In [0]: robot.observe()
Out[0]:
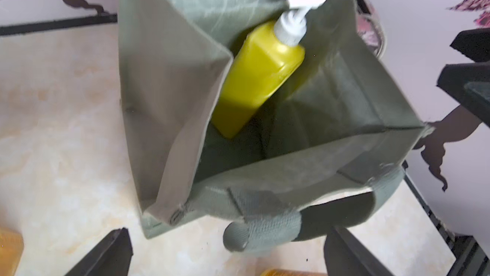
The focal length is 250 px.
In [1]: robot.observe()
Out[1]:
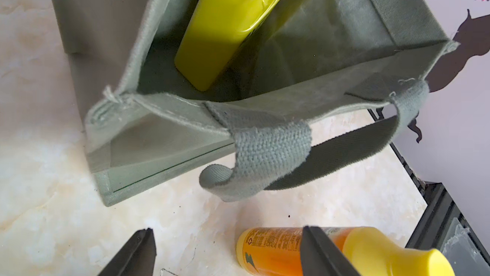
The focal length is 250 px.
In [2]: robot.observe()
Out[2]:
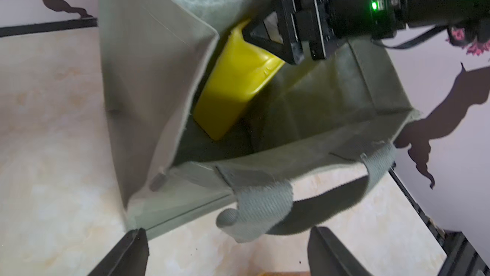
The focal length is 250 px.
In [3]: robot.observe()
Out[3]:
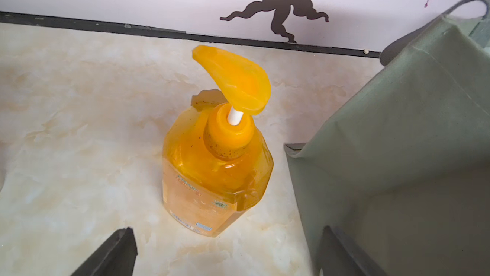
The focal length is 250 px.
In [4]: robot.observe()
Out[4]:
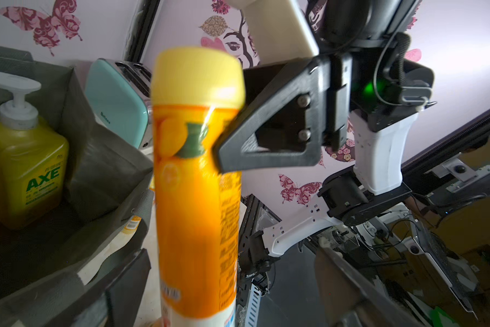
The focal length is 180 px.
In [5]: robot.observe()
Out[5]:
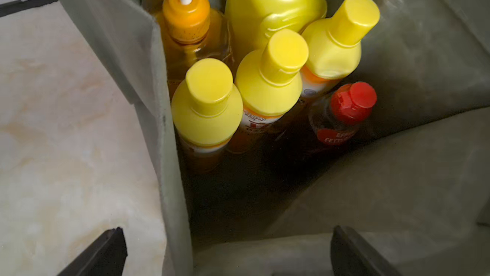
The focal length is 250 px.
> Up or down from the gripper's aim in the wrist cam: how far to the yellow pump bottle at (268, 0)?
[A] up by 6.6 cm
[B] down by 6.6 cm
[A]
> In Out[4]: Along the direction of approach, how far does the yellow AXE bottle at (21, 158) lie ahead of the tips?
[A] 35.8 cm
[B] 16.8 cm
[B]
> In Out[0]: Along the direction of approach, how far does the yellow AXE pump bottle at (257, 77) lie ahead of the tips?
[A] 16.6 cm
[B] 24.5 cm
[B]
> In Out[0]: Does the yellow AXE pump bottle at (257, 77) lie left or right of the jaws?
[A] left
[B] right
[B]
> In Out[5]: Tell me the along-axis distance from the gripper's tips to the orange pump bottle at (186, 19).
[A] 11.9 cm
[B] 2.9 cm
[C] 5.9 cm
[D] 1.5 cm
[A]
